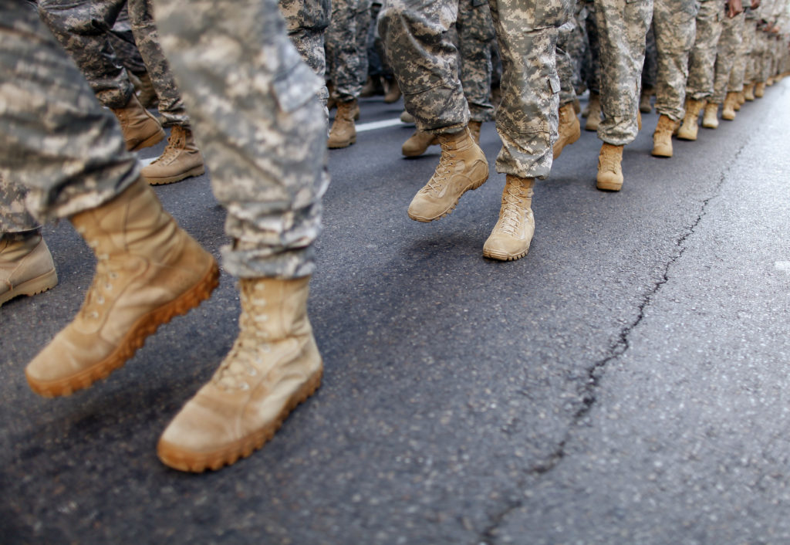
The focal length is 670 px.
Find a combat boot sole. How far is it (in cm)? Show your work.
Pixel: (131, 339)
Opposite edges: (42, 395), (218, 277)
Span in pixels = sqrt((218 - 42)**2 + (395 - 277)**2) = 212 px
True span ~ 27.0 cm
Distance from the camera = focal length * true span / span in pixels = 670 * 27.0 / 212 = 85.3 cm
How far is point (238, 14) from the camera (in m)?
0.72
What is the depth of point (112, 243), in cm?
83.0
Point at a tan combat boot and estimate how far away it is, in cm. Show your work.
Pixel: (125, 290)
Opposite edges: (52, 396), (170, 218)
Span in pixels = sqrt((170 - 52)**2 + (396 - 218)**2) = 214 px
True span ~ 27.0 cm
Distance from the camera = focal length * true span / span in pixels = 670 * 27.0 / 214 = 84.5 cm
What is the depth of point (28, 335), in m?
1.05
